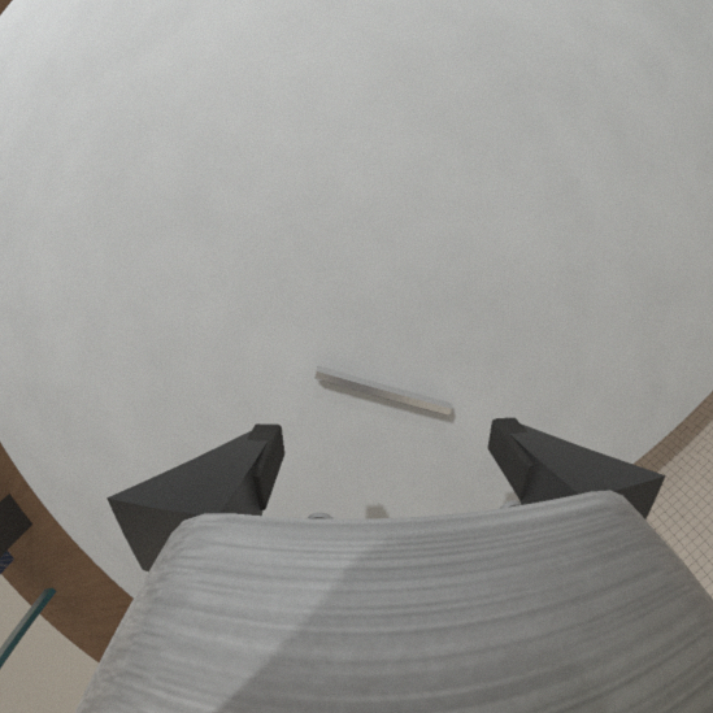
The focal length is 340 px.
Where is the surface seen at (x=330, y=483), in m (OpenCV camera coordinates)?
(-0.016, 0.078, 0.201)

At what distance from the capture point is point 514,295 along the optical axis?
0.543ft

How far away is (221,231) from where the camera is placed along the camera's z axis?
0.16 meters

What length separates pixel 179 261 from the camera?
16.7 cm

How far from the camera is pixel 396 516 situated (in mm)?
207

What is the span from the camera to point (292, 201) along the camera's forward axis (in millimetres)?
157

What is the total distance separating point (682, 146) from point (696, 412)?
63.1 cm

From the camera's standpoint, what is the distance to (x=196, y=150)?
149mm

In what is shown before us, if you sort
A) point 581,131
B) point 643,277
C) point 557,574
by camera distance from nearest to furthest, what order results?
point 557,574 < point 581,131 < point 643,277

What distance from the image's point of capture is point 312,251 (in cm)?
16.4

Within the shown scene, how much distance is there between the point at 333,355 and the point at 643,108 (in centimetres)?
26.0

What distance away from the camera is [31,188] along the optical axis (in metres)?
0.15

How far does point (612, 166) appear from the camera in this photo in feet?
0.46

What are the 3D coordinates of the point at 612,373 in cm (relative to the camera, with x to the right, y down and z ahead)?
(16.1, 1.1, 17.5)

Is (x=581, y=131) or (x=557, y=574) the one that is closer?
(x=557, y=574)

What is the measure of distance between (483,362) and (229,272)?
0.14 metres

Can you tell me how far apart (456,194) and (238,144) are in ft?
0.38

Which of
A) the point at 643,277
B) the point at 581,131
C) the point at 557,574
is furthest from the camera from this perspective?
the point at 643,277

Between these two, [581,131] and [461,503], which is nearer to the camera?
[581,131]

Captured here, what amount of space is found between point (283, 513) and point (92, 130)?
0.946 ft

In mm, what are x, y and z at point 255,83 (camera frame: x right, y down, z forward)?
(-54, -146, 138)

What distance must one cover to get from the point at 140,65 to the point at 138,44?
22 mm
